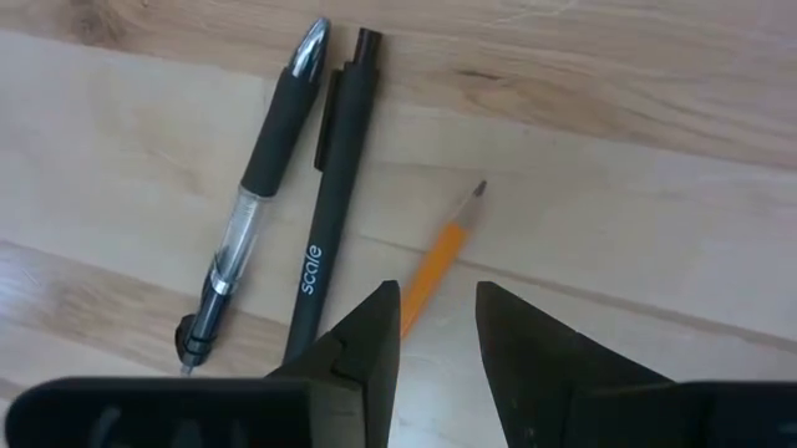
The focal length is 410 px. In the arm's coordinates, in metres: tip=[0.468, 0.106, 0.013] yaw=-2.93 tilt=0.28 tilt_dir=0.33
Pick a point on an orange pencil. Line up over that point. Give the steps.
Orange pencil: at (440, 261)
Spot straight below the gripper: (448, 265)
Offset right in the picture ≈ -0.003 m
Offset up in the picture ≈ 0.001 m
Picture right, in the arm's axes = (cos(yaw), sin(yaw)) = (cos(-2.93), sin(-2.93)) = (-0.978, -0.210)
Picture up, in the arm's axes = (-sin(yaw), cos(yaw)) = (0.210, -0.978)
Move = offset right × picture right + offset up × picture up = -0.003 × (-0.978, -0.210) + 0.001 × (0.210, -0.978) = (0.003, 0.000) m
Goal = tip + move = (0.468, 0.106) + (0.003, 0.000) = (0.471, 0.106) m
Distance to move = √(0.003² + 0.000²) = 0.003 m
Already lined up (within 0.02 m)? 0.003 < 0.02, so yes
